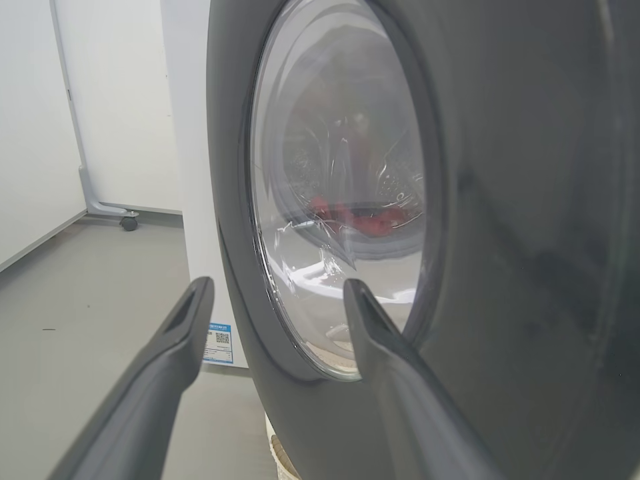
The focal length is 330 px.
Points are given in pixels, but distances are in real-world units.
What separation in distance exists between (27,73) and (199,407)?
96.7cm

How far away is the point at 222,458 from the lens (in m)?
0.495

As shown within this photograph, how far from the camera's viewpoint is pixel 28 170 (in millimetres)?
823

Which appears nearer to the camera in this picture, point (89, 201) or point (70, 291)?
point (70, 291)

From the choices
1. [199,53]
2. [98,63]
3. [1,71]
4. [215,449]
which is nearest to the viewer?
[199,53]

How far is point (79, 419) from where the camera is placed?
1.648 feet

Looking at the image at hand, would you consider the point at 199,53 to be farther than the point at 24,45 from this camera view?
No

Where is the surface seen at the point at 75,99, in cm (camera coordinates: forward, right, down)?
(94.8, -78.4, -45.6)

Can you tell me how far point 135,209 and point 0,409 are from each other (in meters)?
0.786

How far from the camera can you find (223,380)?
0.623 m

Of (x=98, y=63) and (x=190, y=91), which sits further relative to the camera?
(x=98, y=63)

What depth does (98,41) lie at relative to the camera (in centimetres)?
86.5

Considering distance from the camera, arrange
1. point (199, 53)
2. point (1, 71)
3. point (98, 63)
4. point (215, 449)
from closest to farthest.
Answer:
1. point (199, 53)
2. point (215, 449)
3. point (1, 71)
4. point (98, 63)

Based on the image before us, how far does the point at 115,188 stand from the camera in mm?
1108

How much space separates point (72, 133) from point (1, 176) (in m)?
0.304

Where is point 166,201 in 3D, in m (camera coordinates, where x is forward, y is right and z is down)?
(1.126, -0.553, -0.138)

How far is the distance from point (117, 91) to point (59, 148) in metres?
0.259

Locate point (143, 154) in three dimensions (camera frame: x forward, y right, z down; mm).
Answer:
(1039, -597, -288)

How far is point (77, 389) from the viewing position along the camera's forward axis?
557 millimetres

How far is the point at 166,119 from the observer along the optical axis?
3.205ft

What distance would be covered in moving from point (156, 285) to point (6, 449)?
0.467 metres

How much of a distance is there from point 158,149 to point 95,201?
34.8 centimetres

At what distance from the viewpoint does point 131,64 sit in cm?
89.7
